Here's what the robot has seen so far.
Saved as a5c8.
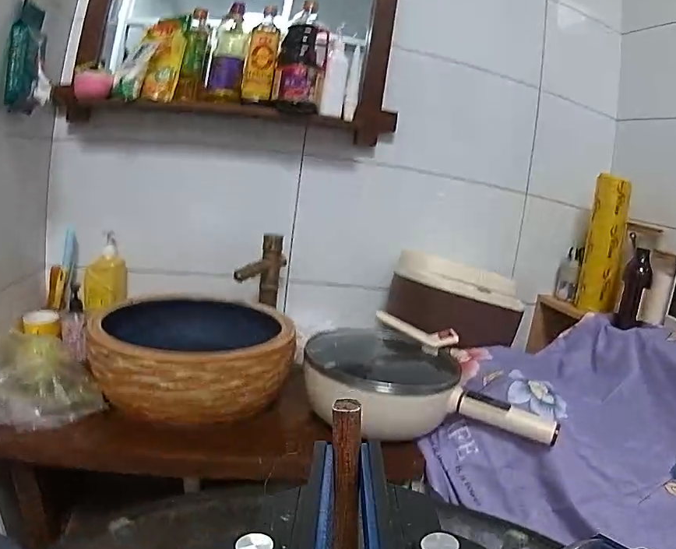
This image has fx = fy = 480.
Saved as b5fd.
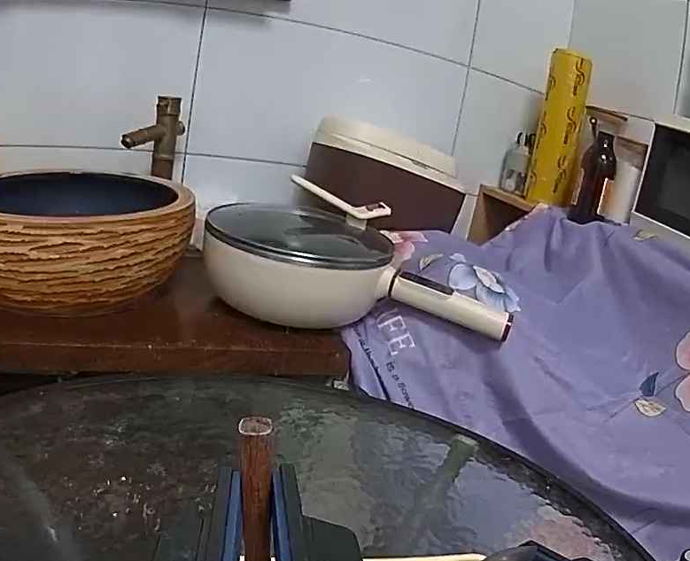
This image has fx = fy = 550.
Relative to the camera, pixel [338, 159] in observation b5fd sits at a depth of 93.1 cm.
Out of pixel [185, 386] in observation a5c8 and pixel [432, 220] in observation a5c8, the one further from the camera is pixel [432, 220] in observation a5c8.
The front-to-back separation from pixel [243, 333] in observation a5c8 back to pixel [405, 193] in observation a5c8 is 19.0 cm.
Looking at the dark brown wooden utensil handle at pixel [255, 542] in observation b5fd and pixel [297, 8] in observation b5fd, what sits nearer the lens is the dark brown wooden utensil handle at pixel [255, 542] in observation b5fd.
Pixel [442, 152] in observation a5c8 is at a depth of 113.3 cm.
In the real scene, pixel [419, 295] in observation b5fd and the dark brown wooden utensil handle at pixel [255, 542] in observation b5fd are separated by 66.4 cm, point to point.
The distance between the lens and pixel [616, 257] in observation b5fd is 90.7 cm.
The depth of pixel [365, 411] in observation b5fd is 60.9 cm.
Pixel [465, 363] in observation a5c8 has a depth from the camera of 90.2 cm.
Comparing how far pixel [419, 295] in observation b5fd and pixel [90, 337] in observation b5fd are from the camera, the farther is pixel [419, 295] in observation b5fd.
